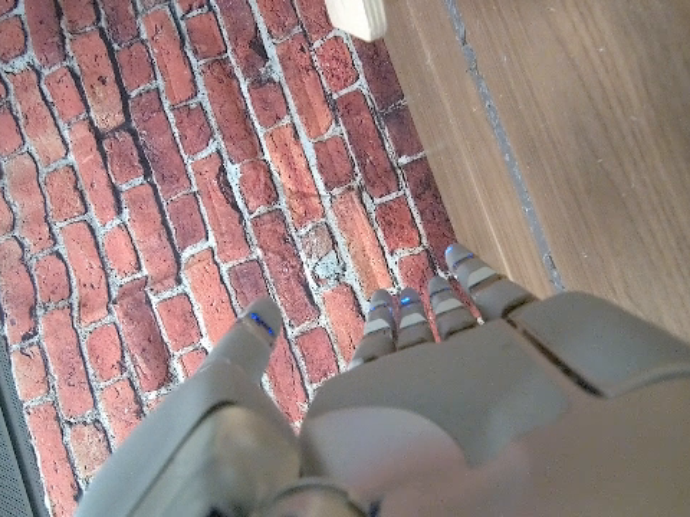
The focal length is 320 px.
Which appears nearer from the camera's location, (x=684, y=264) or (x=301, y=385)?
(x=684, y=264)

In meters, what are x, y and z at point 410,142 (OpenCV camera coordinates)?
(0.115, -0.184, 0.554)

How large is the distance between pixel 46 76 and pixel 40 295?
372mm

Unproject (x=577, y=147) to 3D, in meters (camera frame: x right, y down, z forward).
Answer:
(0.145, -0.063, 0.191)

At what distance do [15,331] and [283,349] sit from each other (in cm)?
48.3

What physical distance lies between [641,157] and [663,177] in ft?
0.04

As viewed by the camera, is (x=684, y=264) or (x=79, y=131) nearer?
(x=684, y=264)

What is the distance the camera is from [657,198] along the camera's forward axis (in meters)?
0.15

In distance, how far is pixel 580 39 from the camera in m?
0.16

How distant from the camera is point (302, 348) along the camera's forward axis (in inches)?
22.08

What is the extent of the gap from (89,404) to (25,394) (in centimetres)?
11.7

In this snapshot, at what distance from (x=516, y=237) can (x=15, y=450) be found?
1663 mm

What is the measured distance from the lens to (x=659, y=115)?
13.6 centimetres

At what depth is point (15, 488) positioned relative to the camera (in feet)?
3.65

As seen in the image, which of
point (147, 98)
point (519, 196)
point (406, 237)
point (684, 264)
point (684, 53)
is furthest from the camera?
point (147, 98)

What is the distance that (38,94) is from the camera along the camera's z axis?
0.64m

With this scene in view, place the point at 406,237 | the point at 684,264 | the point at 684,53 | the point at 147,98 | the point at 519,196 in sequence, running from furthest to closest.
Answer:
the point at 147,98 → the point at 406,237 → the point at 519,196 → the point at 684,264 → the point at 684,53

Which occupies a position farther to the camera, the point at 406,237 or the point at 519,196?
the point at 406,237

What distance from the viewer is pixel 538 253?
0.918 ft

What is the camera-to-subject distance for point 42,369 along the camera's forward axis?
588 mm

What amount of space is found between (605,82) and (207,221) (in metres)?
0.57

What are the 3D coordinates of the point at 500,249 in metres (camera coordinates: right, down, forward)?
(0.183, -0.010, 0.363)

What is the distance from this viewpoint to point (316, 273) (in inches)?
21.92
